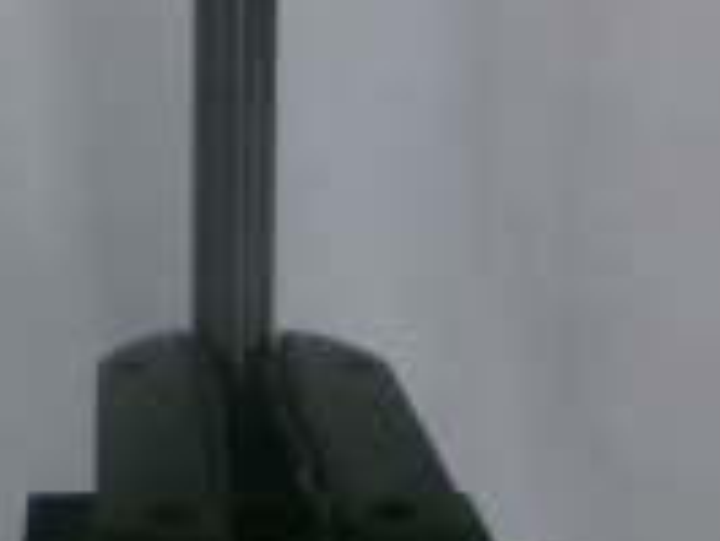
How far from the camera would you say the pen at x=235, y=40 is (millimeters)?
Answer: 90 mm
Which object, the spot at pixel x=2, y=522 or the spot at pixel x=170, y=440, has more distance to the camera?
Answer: The spot at pixel x=2, y=522
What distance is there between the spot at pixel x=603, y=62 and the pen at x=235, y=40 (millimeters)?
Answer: 97 mm
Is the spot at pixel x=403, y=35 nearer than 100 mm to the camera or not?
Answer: Nope
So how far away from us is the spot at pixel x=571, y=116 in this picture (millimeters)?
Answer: 175 mm
